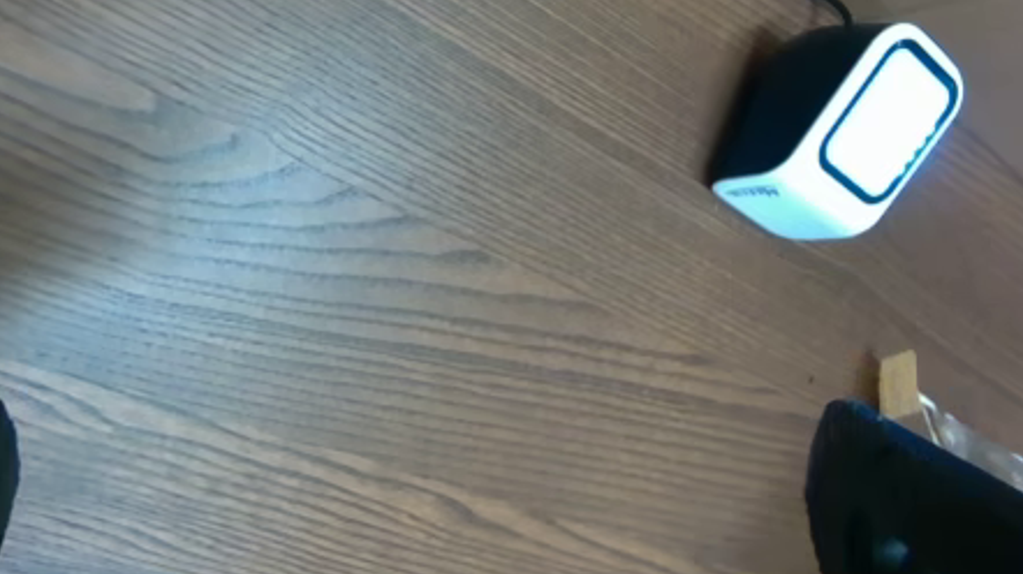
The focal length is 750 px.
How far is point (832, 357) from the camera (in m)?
0.53
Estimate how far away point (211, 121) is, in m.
0.33
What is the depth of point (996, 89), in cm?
53.9
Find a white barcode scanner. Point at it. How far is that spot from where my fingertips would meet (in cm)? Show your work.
Where the fingertips would meet: at (393, 442), depth ≈ 9.5 cm
White barcode scanner: at (852, 96), depth ≈ 41.1 cm
Ahead = object depth - fingertip depth = 41.1 - 9.5 = 31.6 cm
Right of the fingertips ≈ 25.0 cm
Down from the fingertips ≈ -7.8 cm
Total distance = sqrt(ahead^2 + right^2 + down^2) = sqrt(31.6^2 + 25.0^2 + (-7.8)^2) = 41.0 cm
